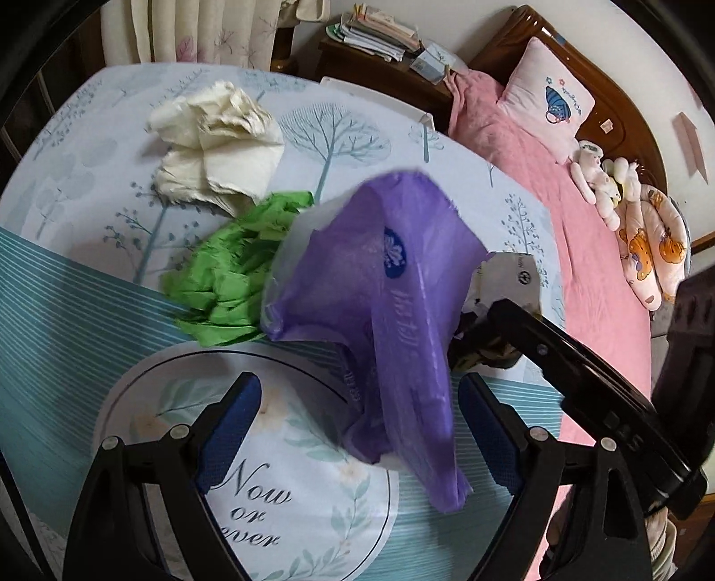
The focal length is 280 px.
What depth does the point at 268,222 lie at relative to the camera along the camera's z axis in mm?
125

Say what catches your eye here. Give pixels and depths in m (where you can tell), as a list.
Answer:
- cream paper wad [214,143]: 0.124 m
- purple plastic bag [384,313]: 0.074 m
- green paper wad [233,272]: 0.109 m
- teal striped band [67,322]

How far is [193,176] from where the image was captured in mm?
124

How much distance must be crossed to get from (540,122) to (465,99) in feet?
0.914

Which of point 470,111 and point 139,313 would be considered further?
point 470,111

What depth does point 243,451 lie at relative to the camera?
12.7 centimetres

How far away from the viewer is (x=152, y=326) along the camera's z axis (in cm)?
12.5

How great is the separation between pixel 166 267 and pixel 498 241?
0.272m

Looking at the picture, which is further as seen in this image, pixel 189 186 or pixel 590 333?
pixel 590 333

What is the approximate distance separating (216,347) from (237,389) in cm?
5.3

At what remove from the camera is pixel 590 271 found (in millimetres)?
592

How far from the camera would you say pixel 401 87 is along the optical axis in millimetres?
636

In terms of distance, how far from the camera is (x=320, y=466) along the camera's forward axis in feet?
0.456

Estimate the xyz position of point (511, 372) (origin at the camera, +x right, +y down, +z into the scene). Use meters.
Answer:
(0.133, 0.061, 0.205)

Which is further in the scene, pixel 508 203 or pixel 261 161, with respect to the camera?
pixel 508 203

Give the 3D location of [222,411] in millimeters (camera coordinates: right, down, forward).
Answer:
(-46, 37, 81)

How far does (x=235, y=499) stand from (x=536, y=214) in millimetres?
410

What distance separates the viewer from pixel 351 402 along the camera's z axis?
15.4 centimetres
